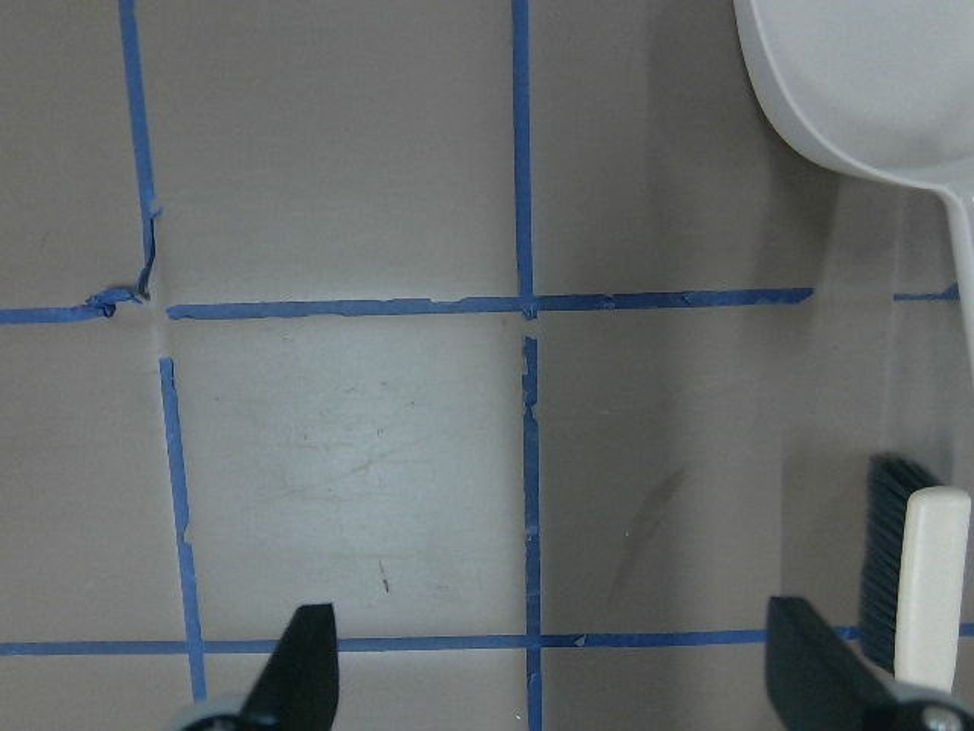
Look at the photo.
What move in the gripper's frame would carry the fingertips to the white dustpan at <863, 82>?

The hand-frame displacement from the fingertips to the white dustpan at <863, 82> is 8.4 in to the right, 7.9 in up and 11.8 in forward.

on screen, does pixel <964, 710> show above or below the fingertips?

Pixel <964, 710> appears below the fingertips in the shot.

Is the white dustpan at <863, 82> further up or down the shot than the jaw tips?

The white dustpan at <863, 82> is further up in the shot.

